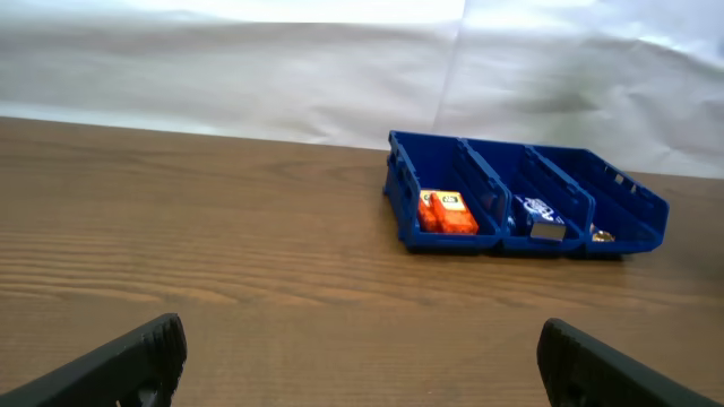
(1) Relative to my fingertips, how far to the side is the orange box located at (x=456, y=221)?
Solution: Roughly 3.5 in right.
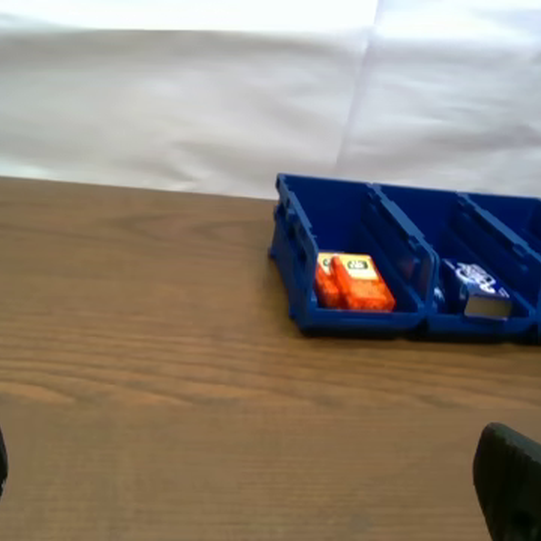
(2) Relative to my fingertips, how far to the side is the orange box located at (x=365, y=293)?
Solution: Roughly 3.5 in right.
